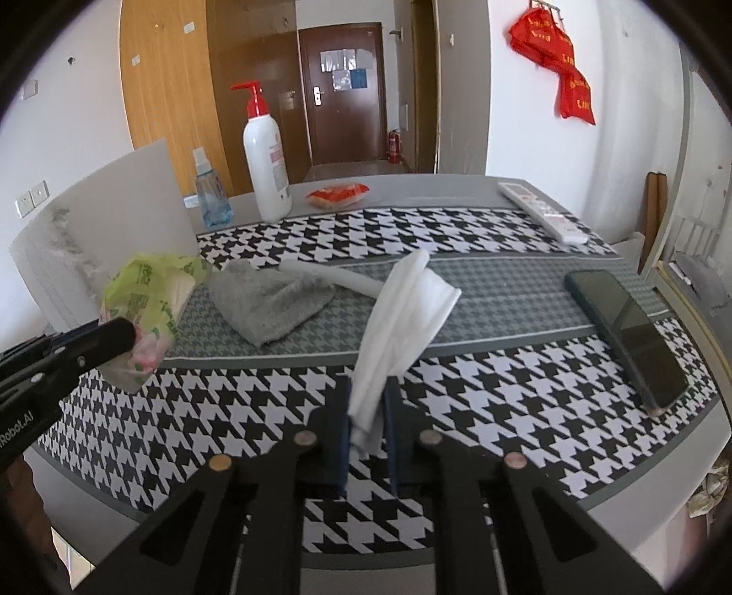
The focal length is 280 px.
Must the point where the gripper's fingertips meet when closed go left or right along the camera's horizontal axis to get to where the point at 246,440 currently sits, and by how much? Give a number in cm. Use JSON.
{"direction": "left", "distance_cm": 7.1}

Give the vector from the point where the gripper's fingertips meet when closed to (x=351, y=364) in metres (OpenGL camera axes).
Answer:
(-0.011, 0.002, -0.051)

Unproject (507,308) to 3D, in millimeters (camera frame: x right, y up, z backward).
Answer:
(114, 3, -208)

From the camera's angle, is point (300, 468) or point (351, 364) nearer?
point (300, 468)

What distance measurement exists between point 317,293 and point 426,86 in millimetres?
2705

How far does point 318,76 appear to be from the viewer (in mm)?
2555

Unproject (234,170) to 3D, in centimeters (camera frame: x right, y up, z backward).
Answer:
(-70.2, 75.1, -123.5)

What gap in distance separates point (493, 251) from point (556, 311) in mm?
96

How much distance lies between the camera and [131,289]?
0.114m

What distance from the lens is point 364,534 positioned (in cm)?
10.3

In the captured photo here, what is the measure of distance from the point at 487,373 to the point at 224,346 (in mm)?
191

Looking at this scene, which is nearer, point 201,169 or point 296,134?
point 201,169

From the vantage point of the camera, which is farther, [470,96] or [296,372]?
[470,96]

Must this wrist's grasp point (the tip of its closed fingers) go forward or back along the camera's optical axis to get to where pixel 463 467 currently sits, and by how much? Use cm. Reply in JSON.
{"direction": "back", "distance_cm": 6.8}

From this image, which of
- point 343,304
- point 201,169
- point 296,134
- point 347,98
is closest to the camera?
point 343,304

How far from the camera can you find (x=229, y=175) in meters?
1.199

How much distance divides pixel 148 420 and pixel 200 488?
0.158 metres

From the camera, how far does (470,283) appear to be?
0.233 metres

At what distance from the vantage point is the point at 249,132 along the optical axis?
0.268 metres

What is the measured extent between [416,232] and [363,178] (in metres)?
0.226

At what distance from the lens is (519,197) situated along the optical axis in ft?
1.147

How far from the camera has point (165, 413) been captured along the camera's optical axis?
152mm

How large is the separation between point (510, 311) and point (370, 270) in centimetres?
12.8

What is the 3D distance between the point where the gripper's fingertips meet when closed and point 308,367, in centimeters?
6.4

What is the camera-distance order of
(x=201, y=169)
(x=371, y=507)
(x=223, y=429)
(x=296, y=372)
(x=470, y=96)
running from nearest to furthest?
(x=371, y=507)
(x=223, y=429)
(x=296, y=372)
(x=201, y=169)
(x=470, y=96)

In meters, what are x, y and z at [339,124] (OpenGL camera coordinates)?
(-0.353, 2.425, -3.041)

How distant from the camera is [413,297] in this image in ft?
0.482
